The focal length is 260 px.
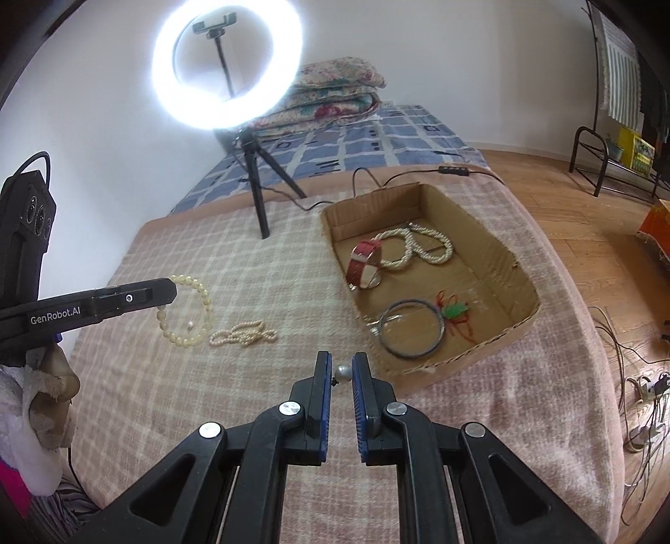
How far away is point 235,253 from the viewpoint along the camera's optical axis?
429 millimetres

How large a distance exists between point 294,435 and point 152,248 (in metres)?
0.671

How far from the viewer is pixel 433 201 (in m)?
0.344

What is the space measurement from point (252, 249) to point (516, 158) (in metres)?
1.741

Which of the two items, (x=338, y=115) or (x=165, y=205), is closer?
(x=165, y=205)

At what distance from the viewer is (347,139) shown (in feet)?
2.632

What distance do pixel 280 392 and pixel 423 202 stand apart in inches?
12.99

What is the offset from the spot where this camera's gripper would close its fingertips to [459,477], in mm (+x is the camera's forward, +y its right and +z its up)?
(-77, 33, -15)

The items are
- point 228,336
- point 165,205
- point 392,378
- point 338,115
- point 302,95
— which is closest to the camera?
point 392,378

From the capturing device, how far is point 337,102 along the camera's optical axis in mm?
898

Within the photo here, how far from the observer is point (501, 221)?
350 millimetres

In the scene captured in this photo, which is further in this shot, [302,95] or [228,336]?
[302,95]

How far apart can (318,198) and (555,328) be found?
1.519 ft

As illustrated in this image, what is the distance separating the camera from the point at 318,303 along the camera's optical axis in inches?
12.46

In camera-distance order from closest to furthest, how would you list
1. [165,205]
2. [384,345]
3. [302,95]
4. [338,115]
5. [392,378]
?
[392,378], [384,345], [165,205], [302,95], [338,115]

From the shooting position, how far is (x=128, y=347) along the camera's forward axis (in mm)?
331

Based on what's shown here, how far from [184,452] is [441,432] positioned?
0.074m

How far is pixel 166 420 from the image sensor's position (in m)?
0.241

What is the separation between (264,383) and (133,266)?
527mm

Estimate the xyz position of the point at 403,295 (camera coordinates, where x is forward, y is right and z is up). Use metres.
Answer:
(0.296, 0.077, -0.005)

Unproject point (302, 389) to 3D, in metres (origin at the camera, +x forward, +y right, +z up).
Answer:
(0.088, -0.013, -0.035)

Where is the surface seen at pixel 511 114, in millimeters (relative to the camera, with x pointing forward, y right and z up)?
(1090, 1136, 1156)

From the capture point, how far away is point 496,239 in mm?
244

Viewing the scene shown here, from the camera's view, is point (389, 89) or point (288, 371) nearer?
point (288, 371)

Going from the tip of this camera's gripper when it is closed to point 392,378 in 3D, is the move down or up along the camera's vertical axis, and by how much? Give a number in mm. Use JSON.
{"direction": "down", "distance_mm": 29}

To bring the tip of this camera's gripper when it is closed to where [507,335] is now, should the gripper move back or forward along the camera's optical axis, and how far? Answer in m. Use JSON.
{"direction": "forward", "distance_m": 0.048}

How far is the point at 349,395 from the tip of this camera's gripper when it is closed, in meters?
0.125
